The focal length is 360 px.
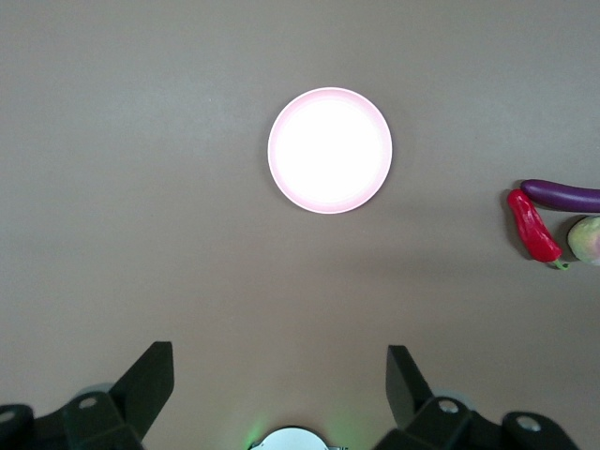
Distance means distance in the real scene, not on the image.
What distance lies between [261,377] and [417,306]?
1.069 ft

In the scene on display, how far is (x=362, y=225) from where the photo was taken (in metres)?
0.627

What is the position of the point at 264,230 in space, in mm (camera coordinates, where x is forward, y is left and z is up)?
(636, 67, -2)

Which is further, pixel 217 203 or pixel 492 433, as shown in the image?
pixel 217 203

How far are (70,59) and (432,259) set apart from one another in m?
0.692

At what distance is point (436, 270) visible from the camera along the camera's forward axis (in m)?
0.640

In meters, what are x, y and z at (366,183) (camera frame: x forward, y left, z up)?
(0.599, -0.104, 0.075)

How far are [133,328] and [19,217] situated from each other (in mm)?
284

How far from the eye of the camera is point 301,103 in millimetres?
575

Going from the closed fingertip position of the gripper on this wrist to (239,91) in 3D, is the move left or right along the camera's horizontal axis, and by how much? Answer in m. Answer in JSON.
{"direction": "left", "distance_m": 0.093}

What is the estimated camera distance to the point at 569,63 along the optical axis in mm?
562

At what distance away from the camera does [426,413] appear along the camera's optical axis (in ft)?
0.337

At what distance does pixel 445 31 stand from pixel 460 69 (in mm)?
63

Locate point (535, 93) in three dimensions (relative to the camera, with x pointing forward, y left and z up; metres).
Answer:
(0.573, -0.371, 0.216)

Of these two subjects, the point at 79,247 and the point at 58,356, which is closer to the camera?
the point at 79,247

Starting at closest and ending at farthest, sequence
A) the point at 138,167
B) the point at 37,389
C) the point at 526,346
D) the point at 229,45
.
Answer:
the point at 229,45
the point at 138,167
the point at 526,346
the point at 37,389

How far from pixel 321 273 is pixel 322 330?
11.1cm

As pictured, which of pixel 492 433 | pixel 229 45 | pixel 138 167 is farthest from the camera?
pixel 138 167

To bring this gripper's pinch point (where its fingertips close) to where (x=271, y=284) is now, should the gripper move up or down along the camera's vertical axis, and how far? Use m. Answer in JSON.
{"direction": "down", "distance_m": 0.038}

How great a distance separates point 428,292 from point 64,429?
62.6cm

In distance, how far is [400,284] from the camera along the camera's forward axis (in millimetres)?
647

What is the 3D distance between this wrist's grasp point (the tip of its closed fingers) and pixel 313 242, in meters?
0.475

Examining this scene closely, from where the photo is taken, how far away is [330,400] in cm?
70.3

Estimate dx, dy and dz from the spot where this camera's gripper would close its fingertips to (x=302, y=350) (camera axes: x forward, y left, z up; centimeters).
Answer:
(51.8, -0.9, -16.5)

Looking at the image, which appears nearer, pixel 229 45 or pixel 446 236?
pixel 229 45

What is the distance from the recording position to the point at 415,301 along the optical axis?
0.653 meters

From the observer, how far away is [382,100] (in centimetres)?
58.3
